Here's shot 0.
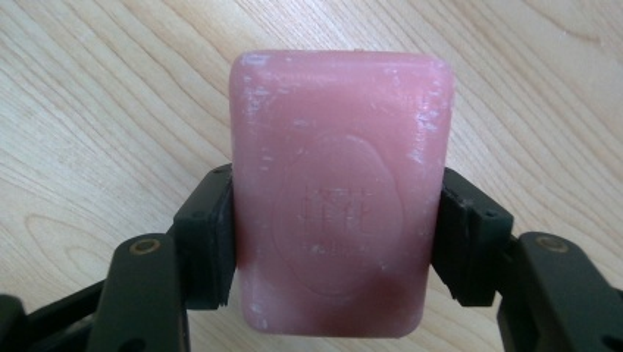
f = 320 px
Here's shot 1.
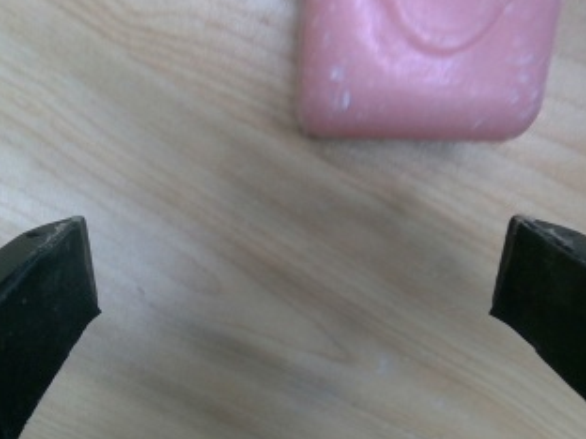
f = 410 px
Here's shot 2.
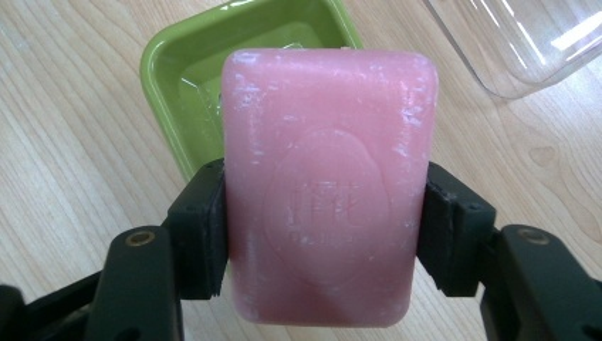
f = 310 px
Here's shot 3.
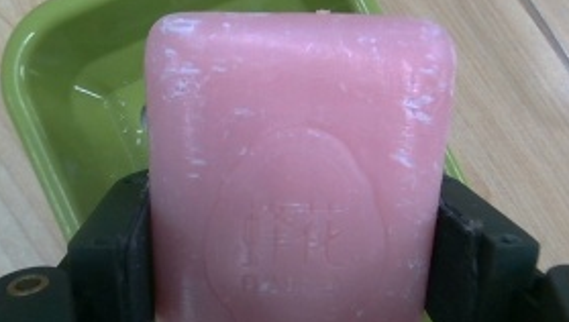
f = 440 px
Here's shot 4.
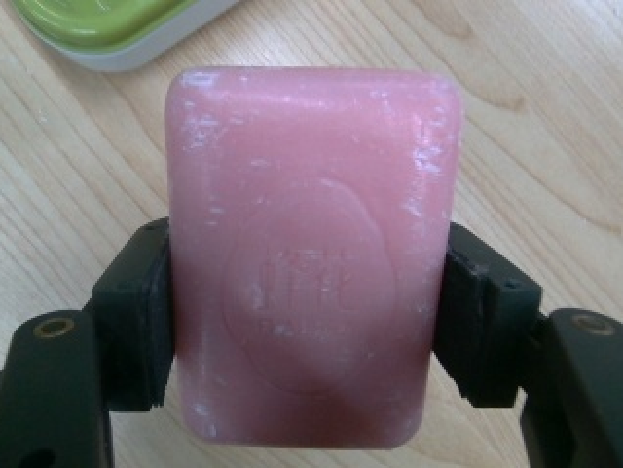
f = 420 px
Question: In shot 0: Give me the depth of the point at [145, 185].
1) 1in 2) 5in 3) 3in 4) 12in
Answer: 2) 5in

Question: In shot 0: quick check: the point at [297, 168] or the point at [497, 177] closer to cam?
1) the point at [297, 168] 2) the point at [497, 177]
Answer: 1) the point at [297, 168]

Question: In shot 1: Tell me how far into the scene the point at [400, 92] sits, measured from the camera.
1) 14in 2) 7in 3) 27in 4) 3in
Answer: 4) 3in

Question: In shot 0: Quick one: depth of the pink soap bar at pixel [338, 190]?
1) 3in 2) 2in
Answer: 1) 3in

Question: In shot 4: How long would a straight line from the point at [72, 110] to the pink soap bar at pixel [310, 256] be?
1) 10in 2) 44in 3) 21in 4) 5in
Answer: 4) 5in

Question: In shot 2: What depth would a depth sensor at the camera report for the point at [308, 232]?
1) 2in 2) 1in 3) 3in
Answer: 3) 3in

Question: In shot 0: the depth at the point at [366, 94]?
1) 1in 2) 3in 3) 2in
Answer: 2) 3in

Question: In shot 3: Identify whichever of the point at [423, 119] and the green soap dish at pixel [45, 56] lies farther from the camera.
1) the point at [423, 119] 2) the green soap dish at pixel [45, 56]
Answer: 2) the green soap dish at pixel [45, 56]

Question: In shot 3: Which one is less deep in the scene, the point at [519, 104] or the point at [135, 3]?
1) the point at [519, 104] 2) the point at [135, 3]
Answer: 2) the point at [135, 3]

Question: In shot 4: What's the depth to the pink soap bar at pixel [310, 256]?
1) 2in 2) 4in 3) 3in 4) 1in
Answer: 3) 3in

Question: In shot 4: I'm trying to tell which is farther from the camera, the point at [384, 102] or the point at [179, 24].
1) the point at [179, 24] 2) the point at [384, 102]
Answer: 1) the point at [179, 24]

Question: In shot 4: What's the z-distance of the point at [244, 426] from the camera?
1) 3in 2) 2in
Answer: 1) 3in

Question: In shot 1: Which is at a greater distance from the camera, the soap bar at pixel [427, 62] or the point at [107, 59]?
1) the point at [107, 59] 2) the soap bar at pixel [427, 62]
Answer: 1) the point at [107, 59]

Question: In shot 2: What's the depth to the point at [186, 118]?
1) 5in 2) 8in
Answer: 1) 5in

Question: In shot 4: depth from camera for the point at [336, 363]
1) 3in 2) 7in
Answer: 1) 3in

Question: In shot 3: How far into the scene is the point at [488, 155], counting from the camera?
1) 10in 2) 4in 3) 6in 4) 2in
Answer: 3) 6in

